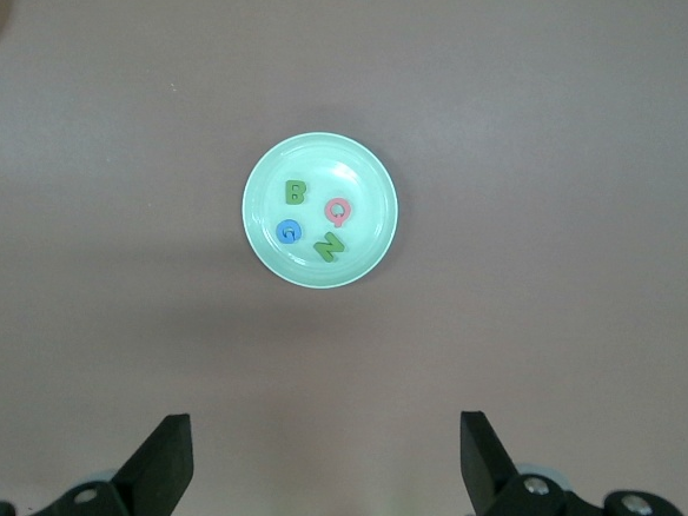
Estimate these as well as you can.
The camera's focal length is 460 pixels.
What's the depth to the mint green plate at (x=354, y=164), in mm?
The camera is 588 mm from the mint green plate at (x=354, y=164).
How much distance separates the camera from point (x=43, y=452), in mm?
Depth: 685 mm.
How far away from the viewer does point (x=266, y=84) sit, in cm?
The depth is 58.1 cm.
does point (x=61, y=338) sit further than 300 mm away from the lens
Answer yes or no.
Yes
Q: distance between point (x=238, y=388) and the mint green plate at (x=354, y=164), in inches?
Around 13.9 in, point to point.
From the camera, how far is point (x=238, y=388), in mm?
Somewhere near 653 mm.
